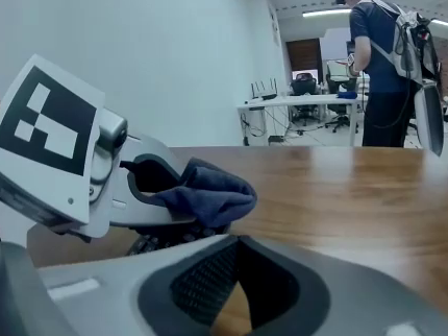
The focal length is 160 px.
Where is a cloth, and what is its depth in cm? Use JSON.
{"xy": [212, 194], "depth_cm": 13.5}
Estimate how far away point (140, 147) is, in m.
0.143
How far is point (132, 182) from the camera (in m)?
0.123
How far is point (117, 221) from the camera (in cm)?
10.4
